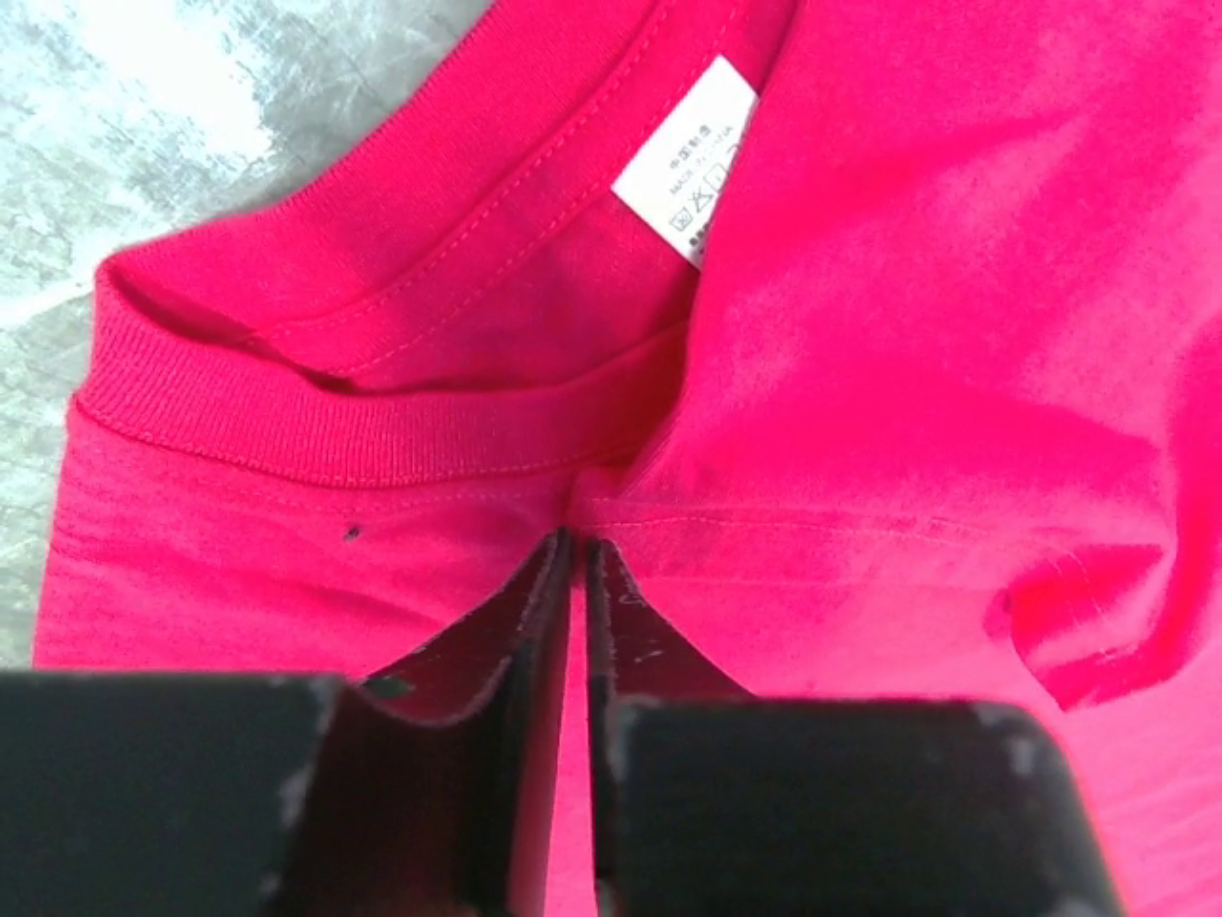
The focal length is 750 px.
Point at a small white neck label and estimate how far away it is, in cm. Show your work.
Pixel: (673, 182)
Edge pixels: (653, 225), (755, 104)
Span in the image = √((755 - 653)² + (225 - 104)²) = 158 px
Actual span ≈ 2.3 cm
Depth = focal length × actual span / span in the image = 750 × 2.3 / 158 = 10.9 cm
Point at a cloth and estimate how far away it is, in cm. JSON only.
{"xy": [898, 449], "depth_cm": 15.1}
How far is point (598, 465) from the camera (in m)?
0.144
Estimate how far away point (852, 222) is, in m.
0.122
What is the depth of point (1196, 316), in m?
0.156
